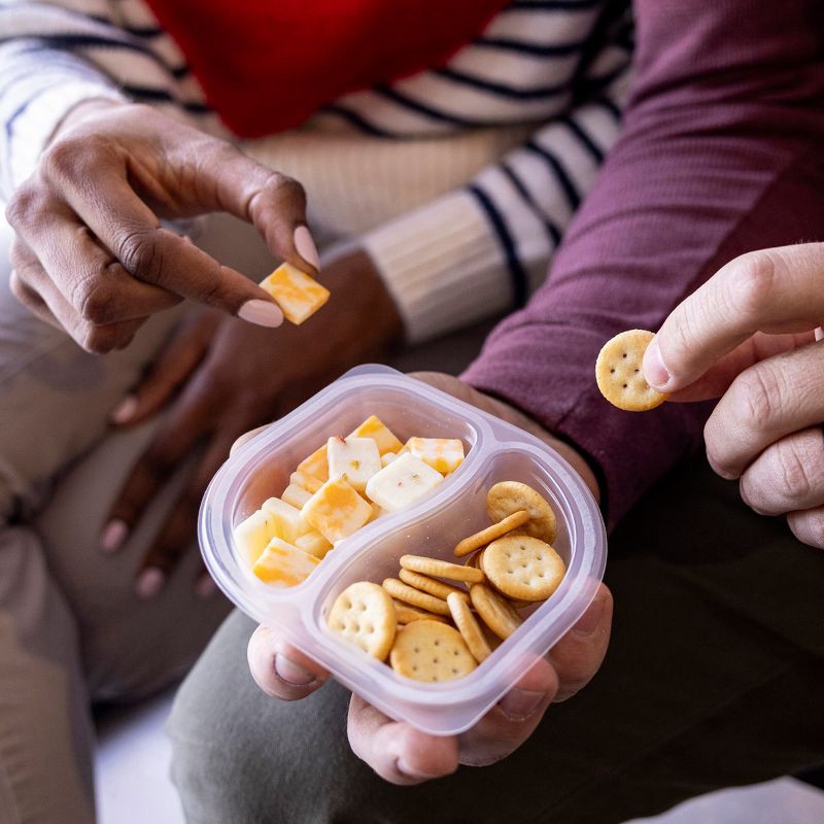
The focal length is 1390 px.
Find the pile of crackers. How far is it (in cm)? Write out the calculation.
Location: (457, 594)
Edge pixels: (367, 652), (554, 528)
Apparent size = sqrt((554 - 367)**2 + (652 - 528)**2) = 224 px
Actual size ~ 6.8 cm
Depth = focal length * actual size / apparent size = 1390 * 6.8 / 224 = 42.2 cm
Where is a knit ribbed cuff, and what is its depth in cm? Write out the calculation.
Location: (441, 266)
Edge pixels: (409, 213), (475, 320)
Apparent size = sqrt((475 - 409)**2 + (320 - 213)**2) = 126 px
Actual size ~ 5.8 cm
Depth = focal length * actual size / apparent size = 1390 * 5.8 / 126 = 64.0 cm
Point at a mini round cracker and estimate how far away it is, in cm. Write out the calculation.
Location: (523, 568)
Edge pixels: (483, 556), (562, 578)
Apparent size = sqrt((562 - 483)**2 + (578 - 556)**2) = 82 px
Actual size ~ 2.5 cm
Depth = focal length * actual size / apparent size = 1390 * 2.5 / 82 = 42.4 cm
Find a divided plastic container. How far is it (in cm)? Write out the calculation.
Location: (403, 539)
Edge pixels: (214, 480), (591, 594)
Apparent size = sqrt((591 - 214)**2 + (594 - 480)**2) = 394 px
Actual size ~ 12.6 cm
Depth = focal length * actual size / apparent size = 1390 * 12.6 / 394 = 44.5 cm
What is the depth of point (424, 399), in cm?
47.6
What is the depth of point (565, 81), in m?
0.653
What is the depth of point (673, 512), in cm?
49.5
